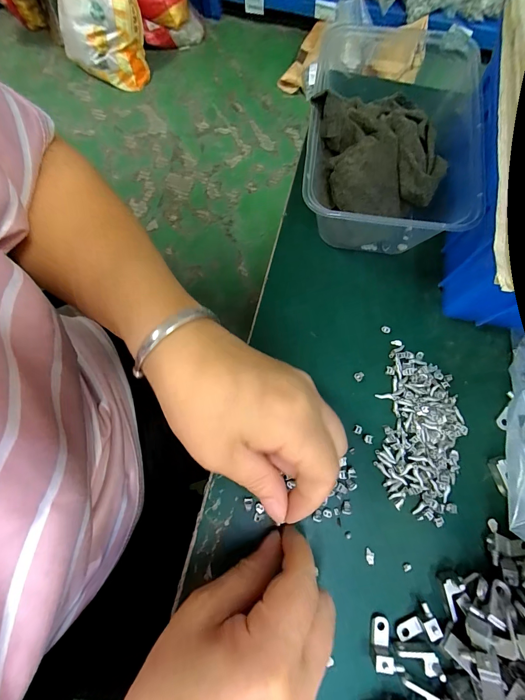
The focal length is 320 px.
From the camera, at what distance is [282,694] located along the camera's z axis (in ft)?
0.401

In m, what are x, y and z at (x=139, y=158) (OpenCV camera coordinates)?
(-0.502, -0.786, 1.293)

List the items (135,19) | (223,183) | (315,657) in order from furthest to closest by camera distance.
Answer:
(135,19) > (223,183) > (315,657)

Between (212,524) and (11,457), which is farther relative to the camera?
(212,524)

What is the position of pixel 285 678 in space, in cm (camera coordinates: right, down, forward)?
(0.9, 13.0, 12.5)

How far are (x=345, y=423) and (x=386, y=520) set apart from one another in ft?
0.211

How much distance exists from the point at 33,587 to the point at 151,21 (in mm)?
2218

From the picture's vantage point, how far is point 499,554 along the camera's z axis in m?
0.192

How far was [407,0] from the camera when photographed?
3.369ft

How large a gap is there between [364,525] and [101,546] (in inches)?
8.26

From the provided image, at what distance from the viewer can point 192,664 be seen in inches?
5.22

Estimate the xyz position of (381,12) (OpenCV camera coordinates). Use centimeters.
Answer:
(40.1, -113.8, 106.5)

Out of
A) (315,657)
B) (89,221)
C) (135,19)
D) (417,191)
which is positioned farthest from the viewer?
(135,19)

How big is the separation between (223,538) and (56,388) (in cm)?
13.8

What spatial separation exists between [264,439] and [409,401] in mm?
125

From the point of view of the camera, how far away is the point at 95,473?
26.2cm

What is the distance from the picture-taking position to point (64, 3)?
164.7 centimetres

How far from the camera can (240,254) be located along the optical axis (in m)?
1.093

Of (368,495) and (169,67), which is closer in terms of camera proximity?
(368,495)

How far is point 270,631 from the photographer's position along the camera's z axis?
0.135 metres

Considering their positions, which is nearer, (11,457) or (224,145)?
(11,457)

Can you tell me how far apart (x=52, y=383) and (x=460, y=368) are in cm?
26.7

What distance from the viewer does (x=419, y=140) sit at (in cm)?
21.3
